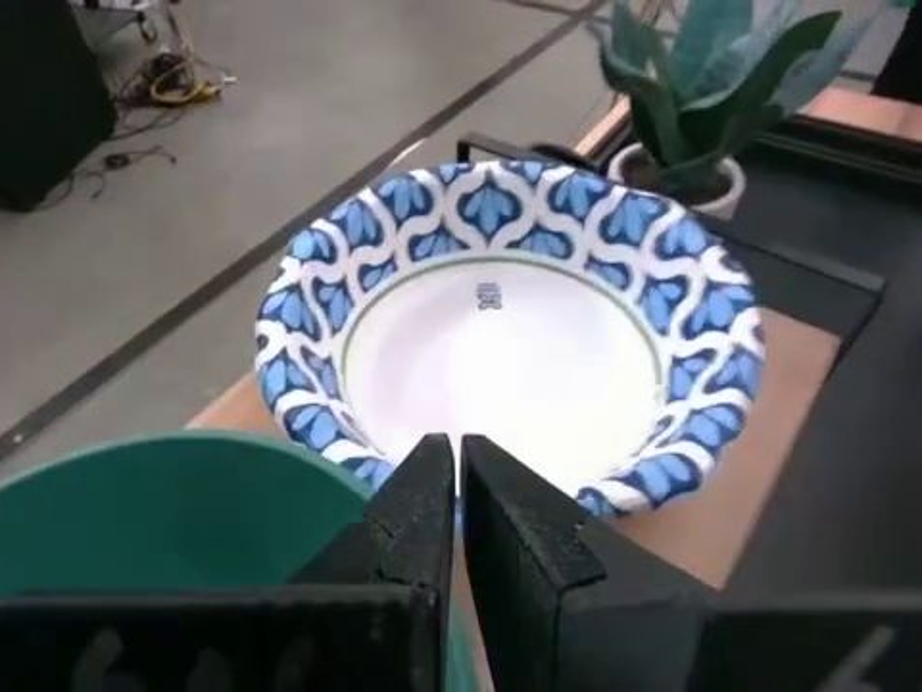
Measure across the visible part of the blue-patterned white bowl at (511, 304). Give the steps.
Actual size ≈ 17.8 cm
Edges: (263, 300), (761, 361)
Size in pixels = √((761 - 263)² + (361 - 300)²) = 502 px
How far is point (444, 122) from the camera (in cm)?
234.9
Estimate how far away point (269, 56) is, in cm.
283.5
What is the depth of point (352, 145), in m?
2.286
